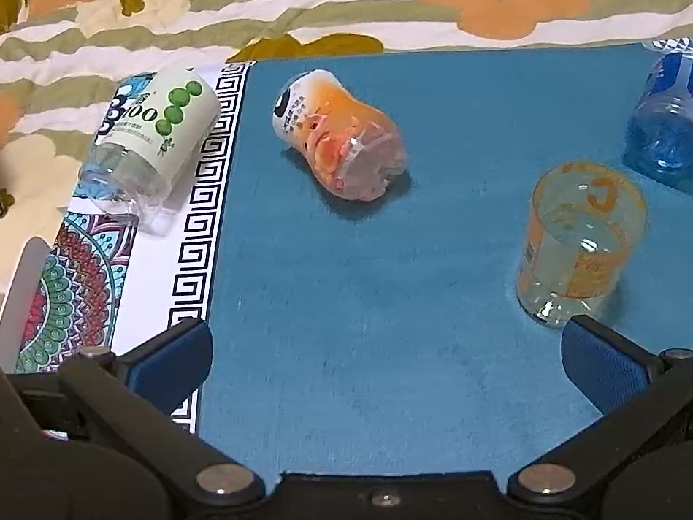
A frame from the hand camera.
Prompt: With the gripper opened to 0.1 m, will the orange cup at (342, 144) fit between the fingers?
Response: yes

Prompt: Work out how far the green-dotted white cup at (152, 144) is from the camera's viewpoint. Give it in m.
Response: I'd estimate 0.335 m.

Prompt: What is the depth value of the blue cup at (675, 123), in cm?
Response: Approximately 33.0 cm.

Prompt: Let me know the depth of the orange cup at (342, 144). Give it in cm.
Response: It's 32.4 cm away.

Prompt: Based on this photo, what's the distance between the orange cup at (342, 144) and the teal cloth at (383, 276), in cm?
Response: Best guess: 8.3 cm.

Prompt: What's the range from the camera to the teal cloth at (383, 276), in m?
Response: 0.328 m from the camera.

